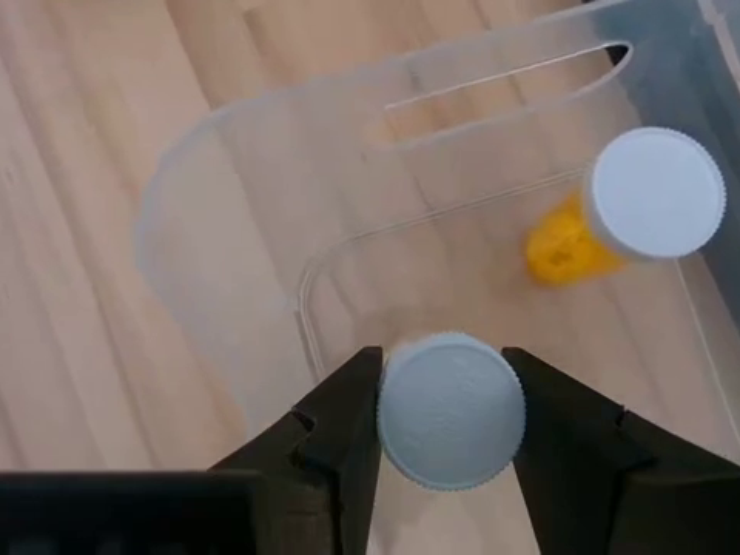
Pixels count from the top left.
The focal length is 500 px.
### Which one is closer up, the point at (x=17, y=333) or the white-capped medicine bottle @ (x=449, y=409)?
the white-capped medicine bottle @ (x=449, y=409)

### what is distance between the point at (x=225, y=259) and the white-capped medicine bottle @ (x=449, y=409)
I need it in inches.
3.9 inches

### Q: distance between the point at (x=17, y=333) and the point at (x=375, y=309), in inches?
4.4 inches

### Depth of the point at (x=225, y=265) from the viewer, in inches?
6.2 inches

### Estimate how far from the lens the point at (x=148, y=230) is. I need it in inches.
6.4 inches

